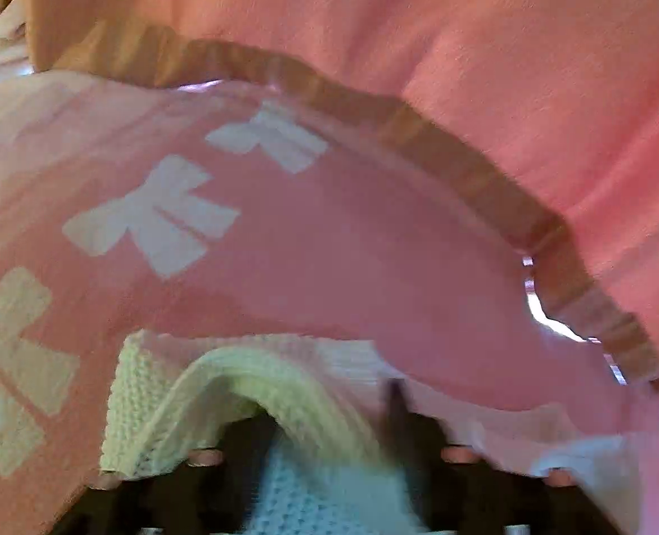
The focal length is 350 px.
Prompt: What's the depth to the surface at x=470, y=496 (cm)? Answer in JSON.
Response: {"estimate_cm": 6.0}

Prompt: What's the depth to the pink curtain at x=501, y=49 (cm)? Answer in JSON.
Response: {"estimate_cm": 23.0}

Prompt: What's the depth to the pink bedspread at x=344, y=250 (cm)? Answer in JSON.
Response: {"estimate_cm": 27.0}

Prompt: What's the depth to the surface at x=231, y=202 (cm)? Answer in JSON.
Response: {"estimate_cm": 25.1}

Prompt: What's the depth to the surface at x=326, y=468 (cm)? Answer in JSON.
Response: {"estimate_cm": 9.7}

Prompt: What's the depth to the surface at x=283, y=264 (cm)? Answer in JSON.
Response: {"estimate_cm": 23.9}

